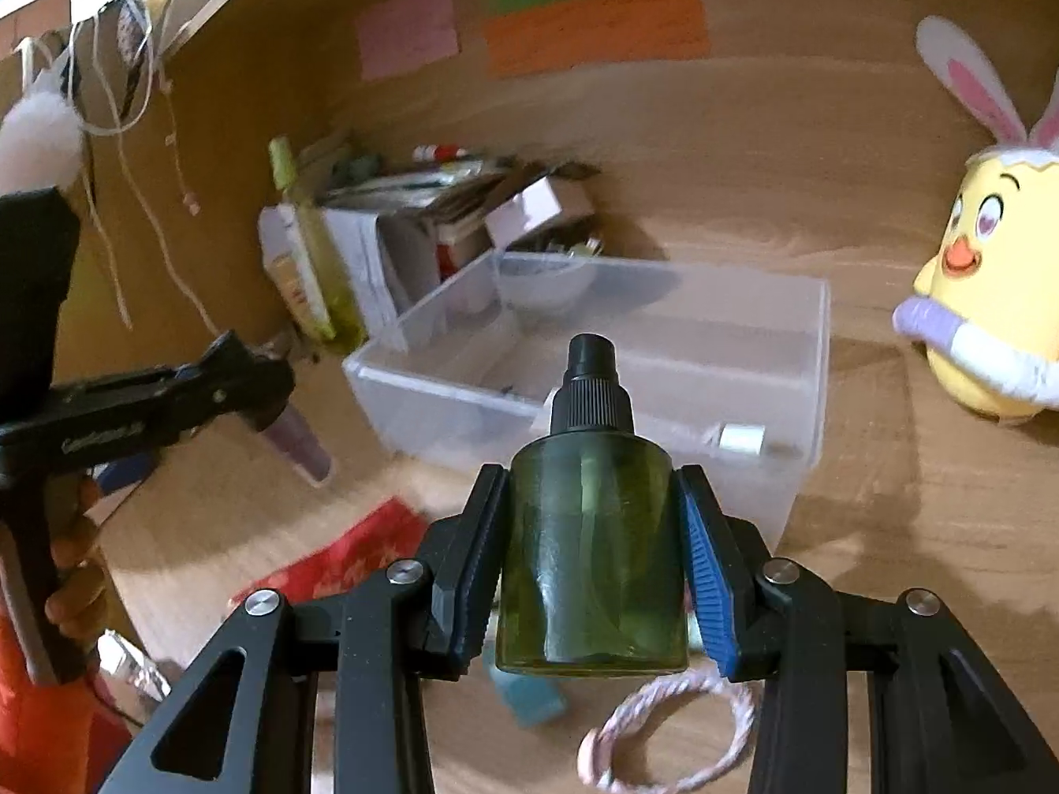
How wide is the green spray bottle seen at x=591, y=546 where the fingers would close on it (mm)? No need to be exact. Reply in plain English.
Best guess: 37 millimetres.
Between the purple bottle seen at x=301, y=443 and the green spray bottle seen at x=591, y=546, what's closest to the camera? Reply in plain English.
The closer one is the green spray bottle.
